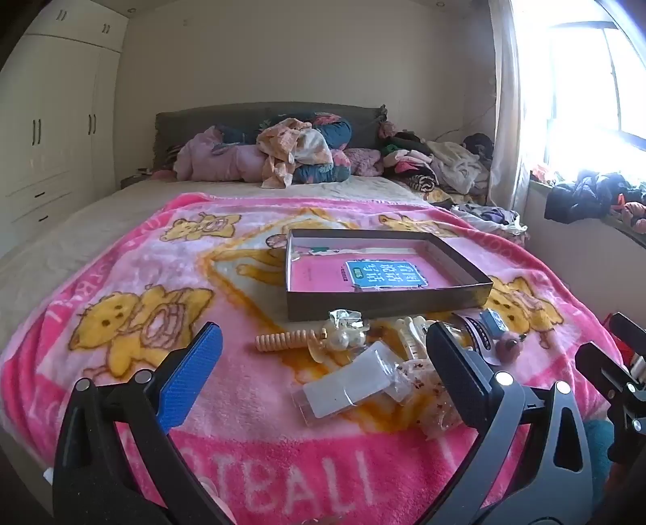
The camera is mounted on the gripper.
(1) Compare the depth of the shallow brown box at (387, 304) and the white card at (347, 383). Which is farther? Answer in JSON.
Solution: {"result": "shallow brown box"}
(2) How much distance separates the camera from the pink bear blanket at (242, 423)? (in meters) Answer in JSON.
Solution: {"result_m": 0.167}
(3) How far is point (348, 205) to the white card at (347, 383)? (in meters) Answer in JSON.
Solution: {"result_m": 0.702}
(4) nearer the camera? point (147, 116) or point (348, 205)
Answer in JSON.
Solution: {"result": "point (348, 205)"}
